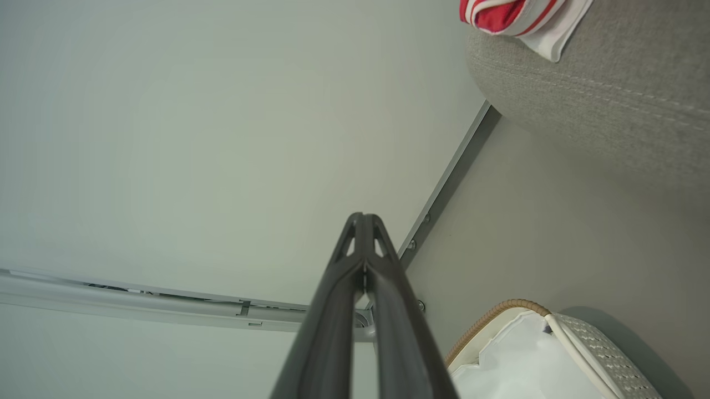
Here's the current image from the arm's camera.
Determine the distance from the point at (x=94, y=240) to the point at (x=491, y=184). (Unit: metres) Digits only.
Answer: 1.014
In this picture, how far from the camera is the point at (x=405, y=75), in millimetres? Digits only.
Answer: 590
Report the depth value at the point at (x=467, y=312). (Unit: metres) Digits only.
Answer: 0.646
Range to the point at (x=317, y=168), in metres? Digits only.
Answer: 0.675
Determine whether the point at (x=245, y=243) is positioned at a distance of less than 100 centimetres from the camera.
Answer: Yes.
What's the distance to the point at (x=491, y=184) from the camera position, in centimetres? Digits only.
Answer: 67.1
